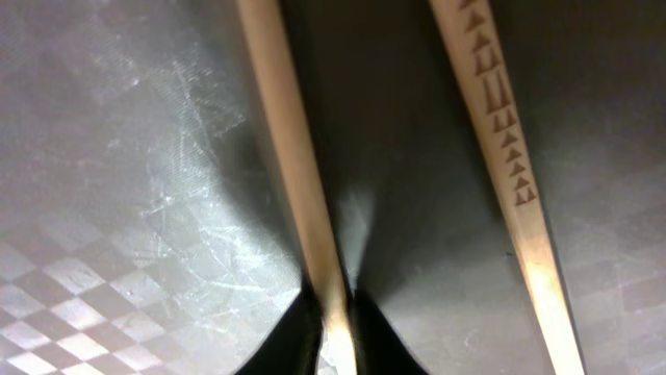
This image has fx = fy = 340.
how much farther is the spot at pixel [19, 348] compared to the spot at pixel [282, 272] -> That's about 0.021 meters.
